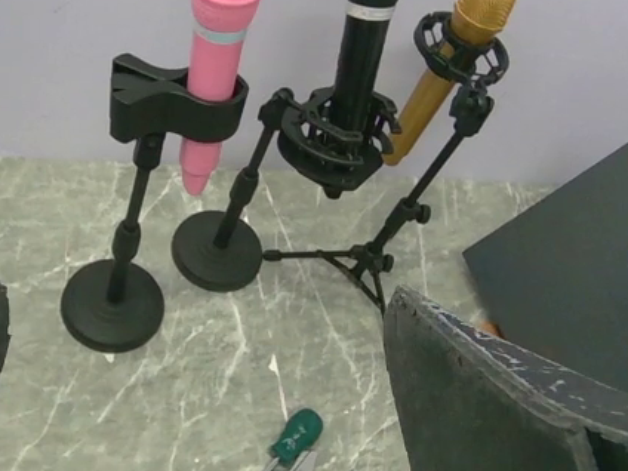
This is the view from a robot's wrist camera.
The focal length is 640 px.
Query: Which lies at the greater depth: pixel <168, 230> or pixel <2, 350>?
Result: pixel <168, 230>
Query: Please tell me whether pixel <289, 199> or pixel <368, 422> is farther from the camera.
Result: pixel <289, 199>
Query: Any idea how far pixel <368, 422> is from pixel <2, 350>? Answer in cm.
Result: 61.1
